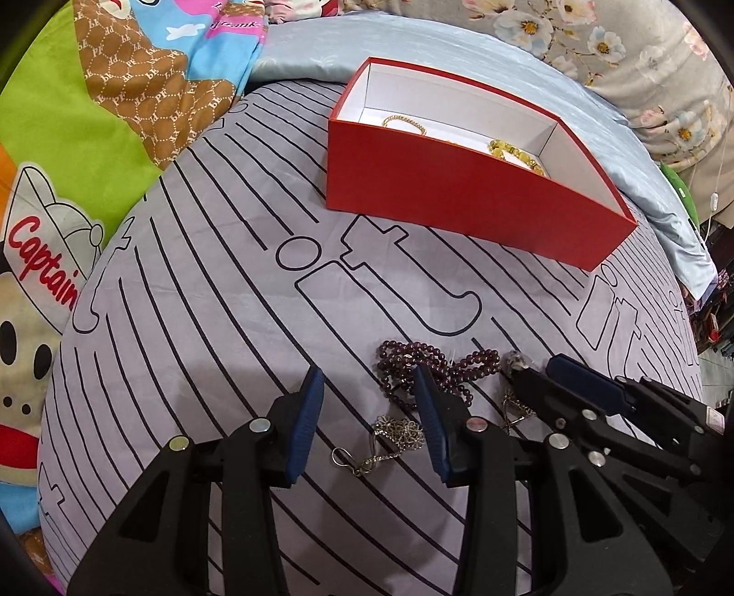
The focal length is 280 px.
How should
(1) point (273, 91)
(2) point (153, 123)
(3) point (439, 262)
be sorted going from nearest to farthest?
(3) point (439, 262) < (2) point (153, 123) < (1) point (273, 91)

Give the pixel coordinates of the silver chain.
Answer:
[386, 440]

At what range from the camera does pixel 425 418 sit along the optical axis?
0.09 m

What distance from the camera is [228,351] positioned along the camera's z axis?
0.13 m

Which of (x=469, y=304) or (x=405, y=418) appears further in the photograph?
(x=469, y=304)

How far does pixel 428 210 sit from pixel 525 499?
0.18 meters

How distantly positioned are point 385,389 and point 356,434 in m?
0.03

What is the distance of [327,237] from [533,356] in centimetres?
14.5

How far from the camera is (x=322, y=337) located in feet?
0.45

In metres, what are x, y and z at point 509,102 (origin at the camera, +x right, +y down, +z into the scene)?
(0.156, -0.215, 0.225)

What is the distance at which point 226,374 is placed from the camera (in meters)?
0.12

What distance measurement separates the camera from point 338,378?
0.425ft

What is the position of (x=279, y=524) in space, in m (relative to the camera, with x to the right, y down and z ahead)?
(-0.040, 0.103, 0.093)

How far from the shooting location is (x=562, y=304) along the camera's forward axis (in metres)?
0.17

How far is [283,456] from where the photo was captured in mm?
68

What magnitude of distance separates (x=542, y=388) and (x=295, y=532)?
0.439ft

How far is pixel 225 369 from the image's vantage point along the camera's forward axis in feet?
0.40

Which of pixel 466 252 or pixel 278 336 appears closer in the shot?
pixel 278 336
